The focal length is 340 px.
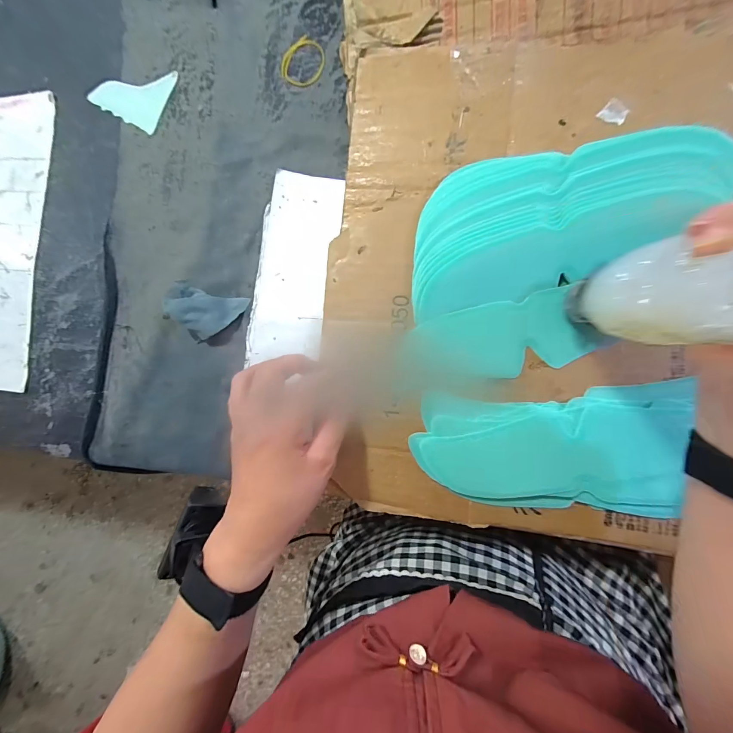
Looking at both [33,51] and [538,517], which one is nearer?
[538,517]

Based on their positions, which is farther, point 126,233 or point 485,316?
point 126,233

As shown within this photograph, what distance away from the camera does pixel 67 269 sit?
362 millimetres

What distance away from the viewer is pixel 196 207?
345mm

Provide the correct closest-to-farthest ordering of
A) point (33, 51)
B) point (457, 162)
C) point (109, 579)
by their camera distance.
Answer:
1. point (457, 162)
2. point (33, 51)
3. point (109, 579)

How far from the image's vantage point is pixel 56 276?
1.189 ft

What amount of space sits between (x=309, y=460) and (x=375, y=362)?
0.104 metres

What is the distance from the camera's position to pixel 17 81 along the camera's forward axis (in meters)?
0.383

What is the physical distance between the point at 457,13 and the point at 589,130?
0.162 metres

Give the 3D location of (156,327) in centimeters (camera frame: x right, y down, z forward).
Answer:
(-21.1, -3.9, 34.0)

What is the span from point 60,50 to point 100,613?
141.5 centimetres

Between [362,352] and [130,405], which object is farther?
[130,405]

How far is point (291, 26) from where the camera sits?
0.332 meters

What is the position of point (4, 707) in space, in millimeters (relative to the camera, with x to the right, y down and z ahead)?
(-1203, 1134, 1128)

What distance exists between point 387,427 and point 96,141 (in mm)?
432

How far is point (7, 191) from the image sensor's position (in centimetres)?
38.0

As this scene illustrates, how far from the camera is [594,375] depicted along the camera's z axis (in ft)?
0.908

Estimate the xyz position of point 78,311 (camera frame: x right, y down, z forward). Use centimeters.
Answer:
(-30.3, -5.8, 35.8)

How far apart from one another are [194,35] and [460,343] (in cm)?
42.1

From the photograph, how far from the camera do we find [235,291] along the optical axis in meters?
0.339

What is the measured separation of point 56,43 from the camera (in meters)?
0.380

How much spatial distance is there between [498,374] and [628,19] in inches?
12.48

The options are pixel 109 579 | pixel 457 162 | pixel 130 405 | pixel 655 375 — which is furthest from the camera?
pixel 109 579
